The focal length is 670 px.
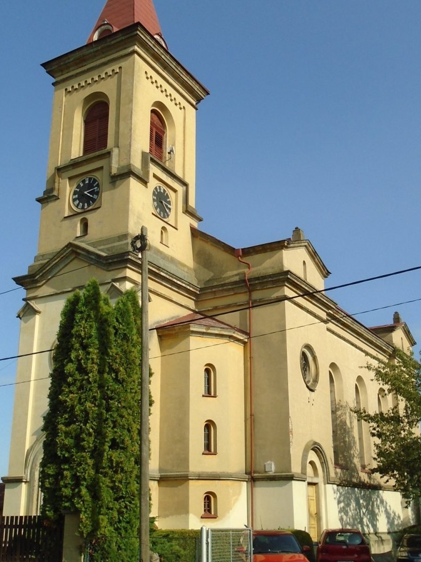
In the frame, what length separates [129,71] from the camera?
2781 centimetres

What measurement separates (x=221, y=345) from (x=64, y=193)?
9228 mm

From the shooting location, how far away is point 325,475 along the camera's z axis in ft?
85.1

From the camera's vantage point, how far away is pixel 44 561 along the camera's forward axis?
14.8 metres

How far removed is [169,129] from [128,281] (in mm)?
9198

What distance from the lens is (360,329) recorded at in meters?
34.0

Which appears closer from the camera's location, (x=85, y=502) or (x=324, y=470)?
(x=85, y=502)

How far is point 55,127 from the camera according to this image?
29.3 meters

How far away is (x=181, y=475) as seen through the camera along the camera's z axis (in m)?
22.3

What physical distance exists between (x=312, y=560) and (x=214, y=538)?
33.1 ft

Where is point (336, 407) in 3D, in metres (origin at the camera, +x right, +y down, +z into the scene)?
(5.69, 5.69, 30.32)

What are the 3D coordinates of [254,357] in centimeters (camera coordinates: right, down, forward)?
(165, 286, 2524)

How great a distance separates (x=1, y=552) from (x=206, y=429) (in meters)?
9.51

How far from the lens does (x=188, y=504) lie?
2201 centimetres

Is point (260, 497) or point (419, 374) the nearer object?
point (260, 497)

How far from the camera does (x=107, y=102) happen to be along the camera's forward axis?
28702 mm

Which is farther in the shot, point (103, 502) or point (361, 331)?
point (361, 331)

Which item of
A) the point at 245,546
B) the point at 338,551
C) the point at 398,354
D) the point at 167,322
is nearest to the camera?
the point at 245,546

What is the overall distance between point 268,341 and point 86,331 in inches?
411

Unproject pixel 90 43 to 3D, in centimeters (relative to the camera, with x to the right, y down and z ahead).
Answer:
(-513, -1017, 2891)

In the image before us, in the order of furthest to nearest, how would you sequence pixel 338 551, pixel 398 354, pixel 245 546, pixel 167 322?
pixel 398 354, pixel 167 322, pixel 338 551, pixel 245 546

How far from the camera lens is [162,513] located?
2236cm

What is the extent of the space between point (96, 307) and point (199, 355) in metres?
8.15
